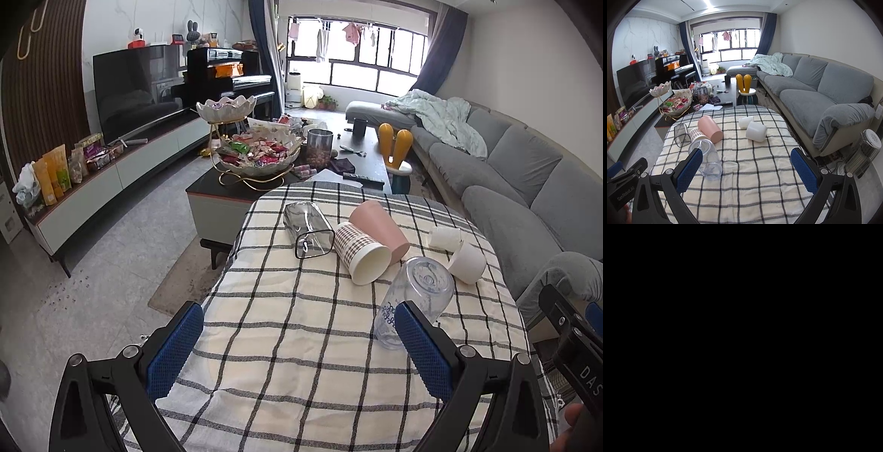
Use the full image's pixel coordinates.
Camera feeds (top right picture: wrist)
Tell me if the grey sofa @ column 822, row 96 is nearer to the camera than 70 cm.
No.
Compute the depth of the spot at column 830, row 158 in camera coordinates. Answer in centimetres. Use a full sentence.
In camera coordinates, the spot at column 830, row 158 has a depth of 74.8 cm.
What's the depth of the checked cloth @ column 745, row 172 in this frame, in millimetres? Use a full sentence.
The distance from the camera to the checked cloth @ column 745, row 172 is 288 mm.
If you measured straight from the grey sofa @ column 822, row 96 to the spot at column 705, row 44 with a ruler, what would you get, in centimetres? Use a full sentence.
The distance separating the grey sofa @ column 822, row 96 and the spot at column 705, row 44 is roughly 459.7 cm.
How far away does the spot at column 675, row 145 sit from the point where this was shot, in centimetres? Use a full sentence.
Looking through the camera, the spot at column 675, row 145 is about 36.6 cm away.
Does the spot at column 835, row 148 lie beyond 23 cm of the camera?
Yes.
